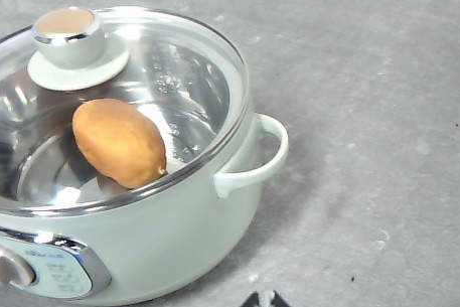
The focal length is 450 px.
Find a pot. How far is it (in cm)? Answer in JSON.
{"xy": [58, 233], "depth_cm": 28.6}
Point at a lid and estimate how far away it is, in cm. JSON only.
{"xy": [7, 154], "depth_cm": 39.9}
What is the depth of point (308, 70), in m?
0.585
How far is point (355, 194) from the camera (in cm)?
45.3
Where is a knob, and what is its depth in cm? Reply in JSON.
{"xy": [5, 267], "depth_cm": 30.4}
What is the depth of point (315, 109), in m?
0.538
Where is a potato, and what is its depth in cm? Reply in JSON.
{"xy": [121, 142], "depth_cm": 36.2}
